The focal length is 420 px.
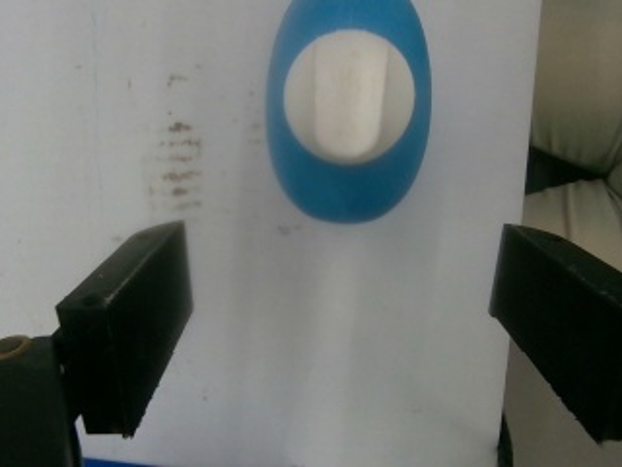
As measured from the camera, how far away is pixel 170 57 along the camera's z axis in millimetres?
291

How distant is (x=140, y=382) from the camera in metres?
0.08

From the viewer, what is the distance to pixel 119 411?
72 mm

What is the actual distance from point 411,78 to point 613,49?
37.9 centimetres

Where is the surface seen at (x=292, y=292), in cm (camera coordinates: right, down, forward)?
(-1.4, 4.3, 30.8)

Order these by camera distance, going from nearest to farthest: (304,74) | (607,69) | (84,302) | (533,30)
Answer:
1. (84,302)
2. (304,74)
3. (533,30)
4. (607,69)

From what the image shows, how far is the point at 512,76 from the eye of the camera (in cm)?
28.1

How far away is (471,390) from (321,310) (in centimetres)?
12.5

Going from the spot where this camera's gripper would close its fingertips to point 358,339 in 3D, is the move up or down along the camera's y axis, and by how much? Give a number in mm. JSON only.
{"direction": "down", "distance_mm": 70}

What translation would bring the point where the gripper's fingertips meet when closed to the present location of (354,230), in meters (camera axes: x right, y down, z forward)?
(0.024, -0.010, 0.186)

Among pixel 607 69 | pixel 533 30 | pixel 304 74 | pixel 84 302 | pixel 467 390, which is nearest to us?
pixel 84 302

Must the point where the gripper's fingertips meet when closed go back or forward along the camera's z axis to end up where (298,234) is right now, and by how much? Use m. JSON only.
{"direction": "forward", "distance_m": 0.188}

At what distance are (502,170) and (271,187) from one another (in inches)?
6.25

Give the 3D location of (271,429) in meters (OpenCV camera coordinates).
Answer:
(-0.031, 0.151, 0.324)

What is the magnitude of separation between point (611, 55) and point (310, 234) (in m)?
0.32

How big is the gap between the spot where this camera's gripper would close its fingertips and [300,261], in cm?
19.2

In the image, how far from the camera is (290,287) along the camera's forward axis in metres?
0.31

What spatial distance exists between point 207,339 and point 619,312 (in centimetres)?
28.8

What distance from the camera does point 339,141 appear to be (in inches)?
4.19

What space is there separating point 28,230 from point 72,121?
3.57 inches

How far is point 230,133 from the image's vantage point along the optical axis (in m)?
0.29

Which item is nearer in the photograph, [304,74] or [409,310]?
[304,74]

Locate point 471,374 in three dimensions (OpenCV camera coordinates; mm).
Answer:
(117, 103, 310)

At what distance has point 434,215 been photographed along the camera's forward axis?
11.63 inches

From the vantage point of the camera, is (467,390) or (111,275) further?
(467,390)

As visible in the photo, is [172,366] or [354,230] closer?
[354,230]

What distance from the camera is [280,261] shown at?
30.6cm
